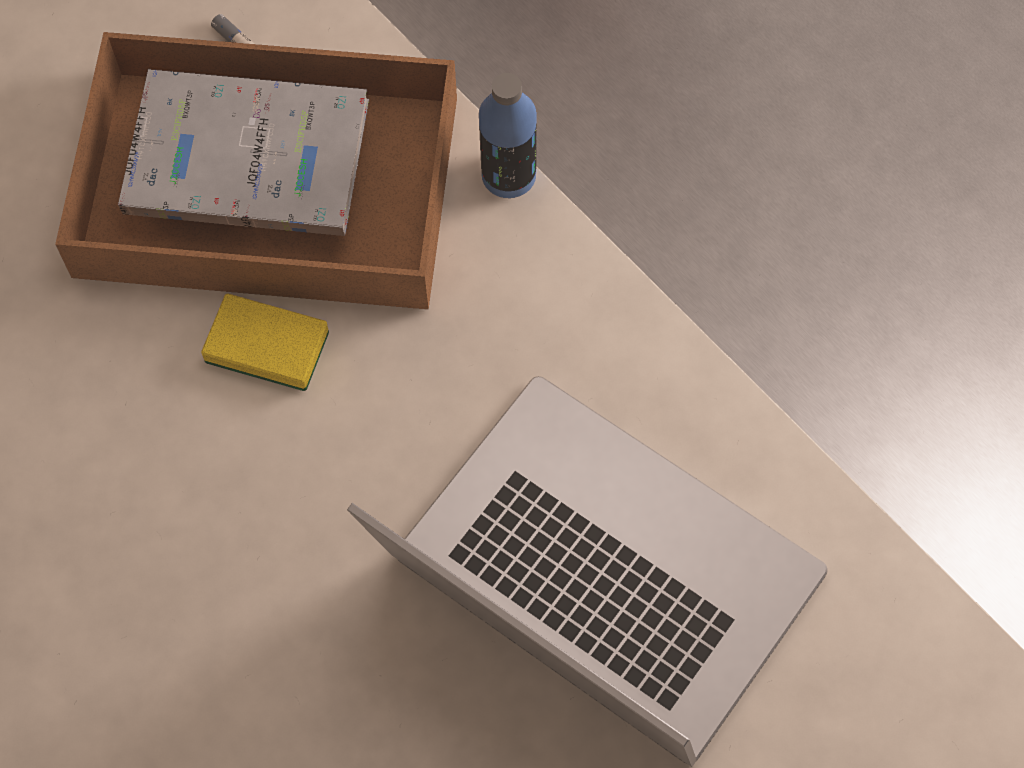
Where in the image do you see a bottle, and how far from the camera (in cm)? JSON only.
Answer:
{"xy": [507, 138], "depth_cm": 195.0}

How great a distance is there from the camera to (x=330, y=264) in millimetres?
1946

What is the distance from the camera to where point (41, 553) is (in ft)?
6.240

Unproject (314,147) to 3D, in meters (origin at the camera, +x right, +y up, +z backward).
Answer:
(-0.206, 0.247, -2.003)

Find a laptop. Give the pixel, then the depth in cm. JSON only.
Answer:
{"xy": [610, 567], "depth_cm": 187.6}

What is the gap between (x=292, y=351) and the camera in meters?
1.963

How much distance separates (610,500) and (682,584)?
111 mm

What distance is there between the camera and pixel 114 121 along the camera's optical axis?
2.103 meters

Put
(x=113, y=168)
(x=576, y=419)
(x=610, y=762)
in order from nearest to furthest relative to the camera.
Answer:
(x=610, y=762), (x=576, y=419), (x=113, y=168)

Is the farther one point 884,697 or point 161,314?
point 161,314

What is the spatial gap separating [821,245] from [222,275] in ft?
4.537

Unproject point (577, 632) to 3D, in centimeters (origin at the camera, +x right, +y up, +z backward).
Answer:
(6.3, -23.9, -184.9)

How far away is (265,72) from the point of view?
2093 mm

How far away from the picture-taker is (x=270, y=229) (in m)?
2.045

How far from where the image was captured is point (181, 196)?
1.989 metres

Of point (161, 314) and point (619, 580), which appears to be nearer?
point (619, 580)

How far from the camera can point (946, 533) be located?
290.3 cm

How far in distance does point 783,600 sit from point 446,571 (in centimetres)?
38.4

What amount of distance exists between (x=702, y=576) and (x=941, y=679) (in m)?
0.247
